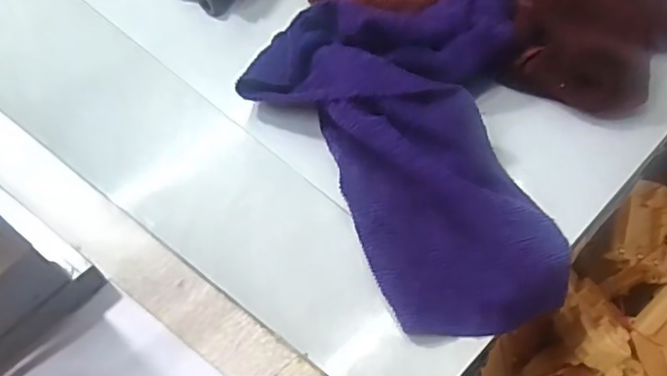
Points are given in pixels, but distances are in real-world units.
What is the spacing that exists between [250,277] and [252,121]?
0.352ft

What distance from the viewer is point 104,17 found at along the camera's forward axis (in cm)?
39.6

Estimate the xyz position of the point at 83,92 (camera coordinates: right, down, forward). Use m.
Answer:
(-0.137, -0.052, 0.354)

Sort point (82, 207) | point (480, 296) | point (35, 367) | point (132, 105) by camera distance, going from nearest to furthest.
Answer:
point (35, 367) < point (82, 207) < point (480, 296) < point (132, 105)

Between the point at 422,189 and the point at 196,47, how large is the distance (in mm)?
187

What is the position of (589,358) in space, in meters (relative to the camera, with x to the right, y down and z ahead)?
(0.167, 0.110, 0.337)

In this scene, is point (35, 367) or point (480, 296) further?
point (480, 296)

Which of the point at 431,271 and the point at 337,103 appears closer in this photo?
the point at 431,271

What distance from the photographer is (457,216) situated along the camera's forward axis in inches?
10.34

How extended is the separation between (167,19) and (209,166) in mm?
133

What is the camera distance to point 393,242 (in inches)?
10.40

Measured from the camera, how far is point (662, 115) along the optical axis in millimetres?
316

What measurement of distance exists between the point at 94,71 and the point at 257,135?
0.110 metres

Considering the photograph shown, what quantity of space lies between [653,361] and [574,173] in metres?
0.198

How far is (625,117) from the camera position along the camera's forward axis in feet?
1.042

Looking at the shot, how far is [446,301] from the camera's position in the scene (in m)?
0.250

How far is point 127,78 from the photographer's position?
36.2 centimetres

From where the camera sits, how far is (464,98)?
0.970 ft

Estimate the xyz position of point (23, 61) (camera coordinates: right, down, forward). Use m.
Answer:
(-0.173, -0.070, 0.369)

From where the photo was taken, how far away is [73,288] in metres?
0.196

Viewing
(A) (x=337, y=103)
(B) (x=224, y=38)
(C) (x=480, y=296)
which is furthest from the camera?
(B) (x=224, y=38)

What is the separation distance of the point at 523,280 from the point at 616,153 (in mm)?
107

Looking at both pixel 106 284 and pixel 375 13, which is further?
pixel 375 13
